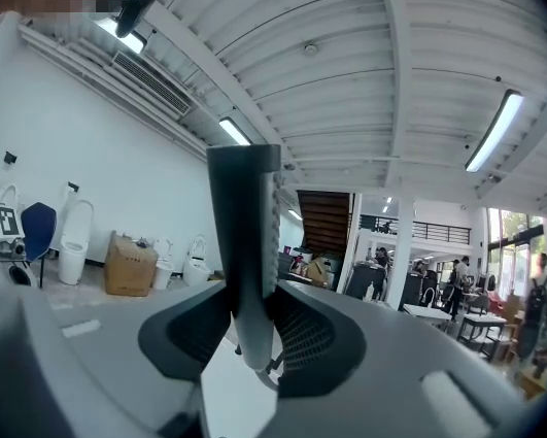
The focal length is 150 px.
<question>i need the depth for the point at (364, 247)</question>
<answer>366 cm</answer>
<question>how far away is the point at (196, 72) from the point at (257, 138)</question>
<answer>140 cm</answer>
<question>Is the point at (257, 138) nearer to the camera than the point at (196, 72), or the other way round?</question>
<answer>The point at (196, 72)</answer>
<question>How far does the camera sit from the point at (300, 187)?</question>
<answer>348 cm</answer>
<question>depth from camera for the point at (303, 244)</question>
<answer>523 cm</answer>
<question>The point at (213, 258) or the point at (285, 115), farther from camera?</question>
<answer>The point at (213, 258)</answer>
